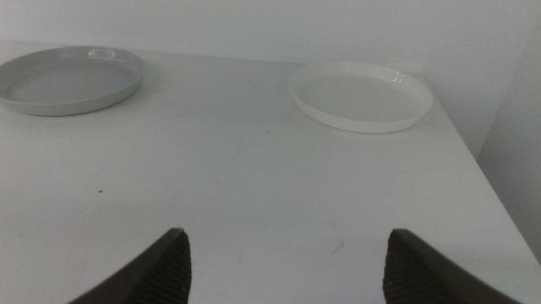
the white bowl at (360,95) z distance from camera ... 524 millimetres.
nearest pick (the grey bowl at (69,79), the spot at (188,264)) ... The spot at (188,264).
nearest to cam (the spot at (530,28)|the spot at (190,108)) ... The spot at (190,108).
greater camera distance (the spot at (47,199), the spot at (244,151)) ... The spot at (244,151).
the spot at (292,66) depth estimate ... 613 millimetres.
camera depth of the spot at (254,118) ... 460 millimetres.
